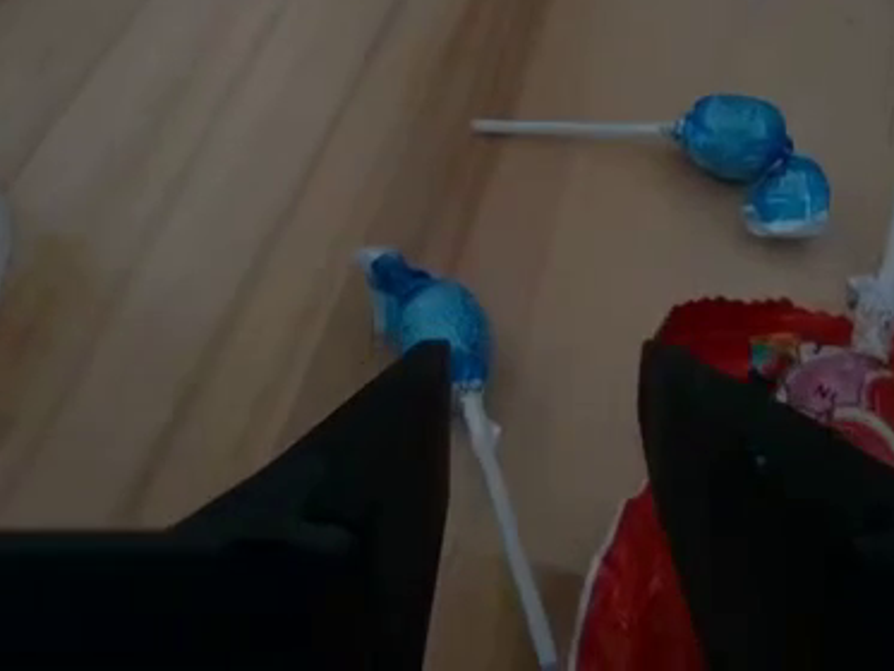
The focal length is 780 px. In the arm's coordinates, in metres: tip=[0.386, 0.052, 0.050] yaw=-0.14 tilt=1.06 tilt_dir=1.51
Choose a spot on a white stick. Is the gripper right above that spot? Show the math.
White stick: at (475, 420)
Going straight down, the gripper lands at: (576, 515)
Offset right in the image: about -0.019 m
Offset up in the image: about 0.019 m
Image right, in the arm's axes = (cos(yaw), sin(yaw)) = (cos(-0.14), sin(-0.14)) = (0.990, -0.140)
Image up, in the arm's axes = (-sin(yaw), cos(yaw)) = (0.140, 0.990)
Move = offset right * image right + offset up * image up = -0.019 * (0.990, -0.140) + 0.019 * (0.140, 0.990) = (-0.016, 0.021) m
Goal = tip + move = (0.386, 0.052) + (-0.016, 0.021) = (0.370, 0.073) m
Distance to move = sqrt((-0.016)^2 + 0.021^2) = 0.026 m
Lined up (within 0.02 m)? 0.026 >= 0.02, so no
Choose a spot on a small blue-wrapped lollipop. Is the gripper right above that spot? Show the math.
Small blue-wrapped lollipop: at (427, 310)
Going straight down, the gripper lands at: (576, 515)
Offset right in the image: about -0.027 m
Offset up in the image: about 0.038 m
Image right, in the arm's axes = (cos(yaw), sin(yaw)) = (cos(-0.14), sin(-0.14)) = (0.990, -0.140)
Image up, in the arm's axes = (-sin(yaw), cos(yaw)) = (0.140, 0.990)
Move = offset right * image right + offset up * image up = -0.027 * (0.990, -0.140) + 0.038 * (0.140, 0.990) = (-0.021, 0.041) m
Goal = tip + move = (0.386, 0.052) + (-0.021, 0.041) = (0.365, 0.093) m
Distance to move = sqrt((-0.021)^2 + 0.041^2) = 0.046 m
Lined up (within 0.02 m)? 0.046 >= 0.02, so no
